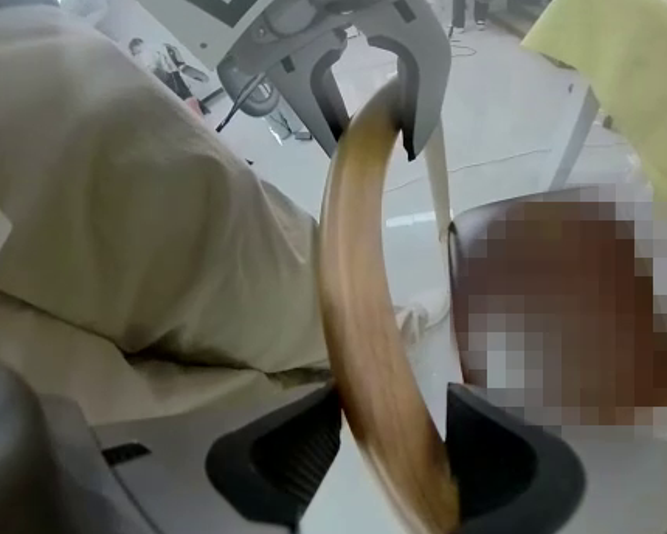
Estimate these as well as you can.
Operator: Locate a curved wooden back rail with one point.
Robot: (352, 263)
